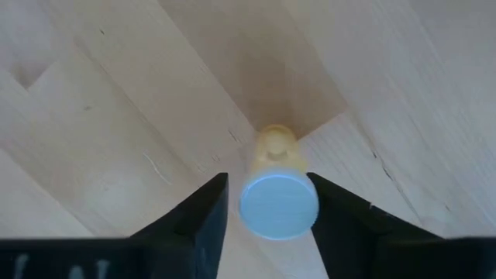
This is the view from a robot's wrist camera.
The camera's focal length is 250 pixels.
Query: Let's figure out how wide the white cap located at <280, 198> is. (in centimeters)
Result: It measures about 2.4 cm.
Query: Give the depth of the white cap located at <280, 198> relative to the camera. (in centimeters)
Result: About 7.8 cm.
